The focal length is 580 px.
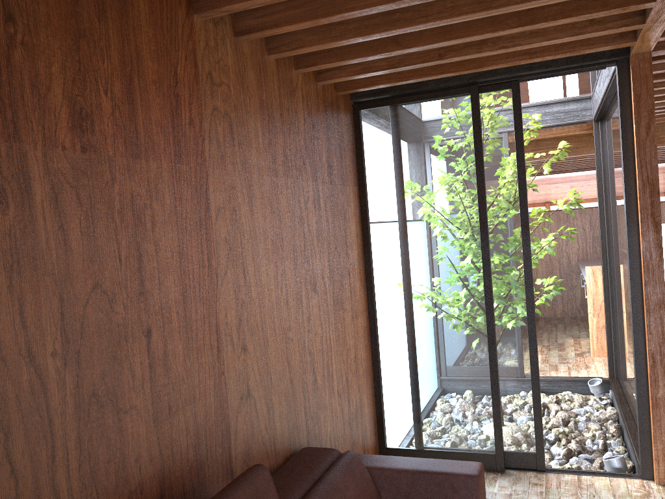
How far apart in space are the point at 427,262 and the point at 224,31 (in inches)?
72.9

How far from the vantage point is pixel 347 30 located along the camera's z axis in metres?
2.41

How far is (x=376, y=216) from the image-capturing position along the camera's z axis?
11.8 feet

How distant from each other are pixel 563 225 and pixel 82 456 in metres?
7.86

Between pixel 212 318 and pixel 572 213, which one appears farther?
pixel 572 213

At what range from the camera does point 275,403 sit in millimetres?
2404

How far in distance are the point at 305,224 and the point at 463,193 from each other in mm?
1090

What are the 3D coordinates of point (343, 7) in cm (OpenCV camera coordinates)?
(0, -90, 212)

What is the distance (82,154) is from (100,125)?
4.5 inches

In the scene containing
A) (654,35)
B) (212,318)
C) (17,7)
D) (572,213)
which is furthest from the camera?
(572,213)

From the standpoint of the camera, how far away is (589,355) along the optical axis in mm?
6009

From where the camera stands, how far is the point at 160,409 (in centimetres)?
172

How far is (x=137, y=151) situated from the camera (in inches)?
66.7

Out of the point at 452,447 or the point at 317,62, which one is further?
the point at 452,447

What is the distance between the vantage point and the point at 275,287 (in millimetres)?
2467

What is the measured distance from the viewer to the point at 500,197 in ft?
11.0

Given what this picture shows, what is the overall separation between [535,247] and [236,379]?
2798 mm

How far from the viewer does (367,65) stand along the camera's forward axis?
2961 millimetres

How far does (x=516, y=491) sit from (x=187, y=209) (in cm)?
241

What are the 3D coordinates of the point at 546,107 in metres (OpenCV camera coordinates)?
(1.82, -1.29, 5.12)

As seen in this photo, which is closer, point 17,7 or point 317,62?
point 17,7

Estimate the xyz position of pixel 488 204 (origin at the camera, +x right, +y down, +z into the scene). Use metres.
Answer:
(0.86, -0.29, 3.39)

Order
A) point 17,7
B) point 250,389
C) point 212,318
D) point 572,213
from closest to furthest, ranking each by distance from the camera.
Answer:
1. point 17,7
2. point 212,318
3. point 250,389
4. point 572,213
